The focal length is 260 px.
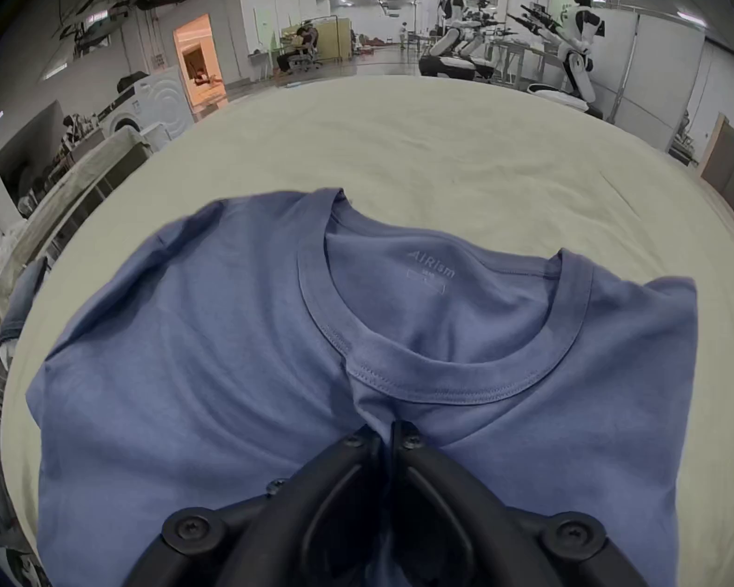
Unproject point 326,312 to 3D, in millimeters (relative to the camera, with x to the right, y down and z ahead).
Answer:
(-25, 11, 158)

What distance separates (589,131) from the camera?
0.35 metres

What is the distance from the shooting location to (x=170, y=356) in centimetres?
16.7

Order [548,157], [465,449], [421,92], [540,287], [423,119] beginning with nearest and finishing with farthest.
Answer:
[465,449] → [540,287] → [548,157] → [423,119] → [421,92]

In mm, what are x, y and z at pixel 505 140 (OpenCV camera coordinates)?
(161, -189, 256)

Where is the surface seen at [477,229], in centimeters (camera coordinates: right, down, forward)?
(7.1, -4.3, 15.8)

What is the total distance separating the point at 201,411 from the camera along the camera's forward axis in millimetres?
146

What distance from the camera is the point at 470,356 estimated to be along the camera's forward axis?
0.14 metres

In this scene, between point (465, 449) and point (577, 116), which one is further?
point (577, 116)

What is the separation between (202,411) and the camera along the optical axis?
0.478 ft

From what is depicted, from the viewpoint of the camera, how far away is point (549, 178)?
0.20 metres

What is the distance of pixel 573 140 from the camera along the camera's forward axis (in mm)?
292

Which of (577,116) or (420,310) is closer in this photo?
(420,310)

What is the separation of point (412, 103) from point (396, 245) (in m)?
0.34

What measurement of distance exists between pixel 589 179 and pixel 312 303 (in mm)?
313

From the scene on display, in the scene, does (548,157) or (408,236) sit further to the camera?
(548,157)

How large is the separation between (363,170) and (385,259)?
9.3cm

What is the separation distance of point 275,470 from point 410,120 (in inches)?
15.33

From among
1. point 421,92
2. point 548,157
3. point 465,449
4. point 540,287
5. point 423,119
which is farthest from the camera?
point 421,92

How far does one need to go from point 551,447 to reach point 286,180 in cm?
28.1

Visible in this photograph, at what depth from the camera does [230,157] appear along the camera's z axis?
284mm

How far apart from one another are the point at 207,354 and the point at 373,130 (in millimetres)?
285

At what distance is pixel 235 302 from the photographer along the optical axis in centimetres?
18.0
